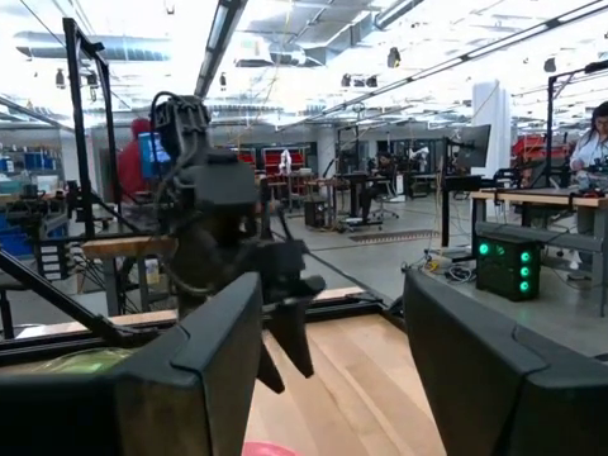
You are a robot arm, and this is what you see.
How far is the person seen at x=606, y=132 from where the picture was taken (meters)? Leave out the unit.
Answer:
3.02
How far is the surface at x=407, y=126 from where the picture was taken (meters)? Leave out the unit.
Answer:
5.69
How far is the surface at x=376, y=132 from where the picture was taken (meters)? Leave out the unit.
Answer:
5.66
